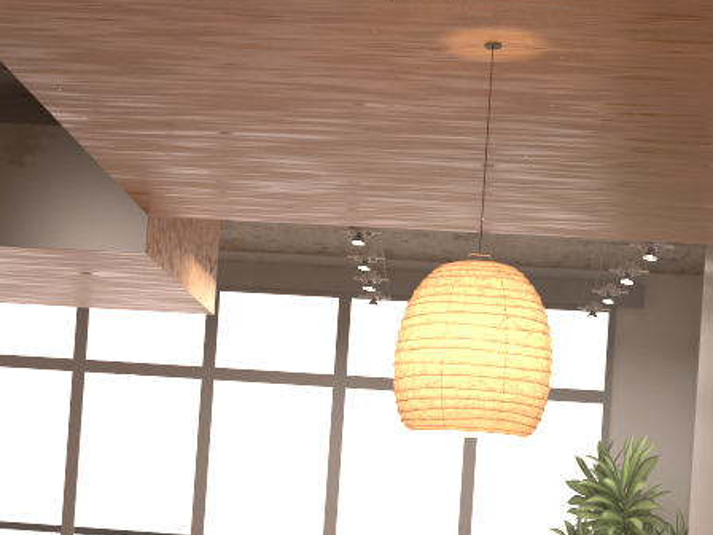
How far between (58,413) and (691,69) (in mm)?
7747

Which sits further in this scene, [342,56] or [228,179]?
[228,179]

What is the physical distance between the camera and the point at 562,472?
10.6 meters

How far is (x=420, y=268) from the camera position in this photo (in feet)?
35.7

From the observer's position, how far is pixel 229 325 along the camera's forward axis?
10853 mm

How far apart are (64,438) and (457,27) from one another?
7.72 metres

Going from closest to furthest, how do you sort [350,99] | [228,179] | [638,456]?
[350,99], [228,179], [638,456]

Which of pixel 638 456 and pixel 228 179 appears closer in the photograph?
pixel 228 179

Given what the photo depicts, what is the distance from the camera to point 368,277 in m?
9.17

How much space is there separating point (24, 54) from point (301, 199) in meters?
1.95

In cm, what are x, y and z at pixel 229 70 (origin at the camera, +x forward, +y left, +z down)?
(421, 37, -57)

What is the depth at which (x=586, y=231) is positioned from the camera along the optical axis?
20.5 feet

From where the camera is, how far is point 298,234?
398 inches

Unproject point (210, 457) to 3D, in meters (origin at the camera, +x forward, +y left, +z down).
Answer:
(10.70, 1.12, 1.46)

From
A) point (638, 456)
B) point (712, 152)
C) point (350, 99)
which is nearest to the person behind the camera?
point (350, 99)

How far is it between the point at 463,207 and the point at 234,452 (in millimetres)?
5251

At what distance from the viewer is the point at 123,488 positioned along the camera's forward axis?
421 inches

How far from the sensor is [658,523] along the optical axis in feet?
29.0

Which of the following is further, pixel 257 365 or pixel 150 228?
pixel 257 365

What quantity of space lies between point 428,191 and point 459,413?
2233 mm

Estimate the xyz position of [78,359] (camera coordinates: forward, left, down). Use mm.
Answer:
(10858, 2163, 706)

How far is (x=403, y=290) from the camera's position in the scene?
35.4ft

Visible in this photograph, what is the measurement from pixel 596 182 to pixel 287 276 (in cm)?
572
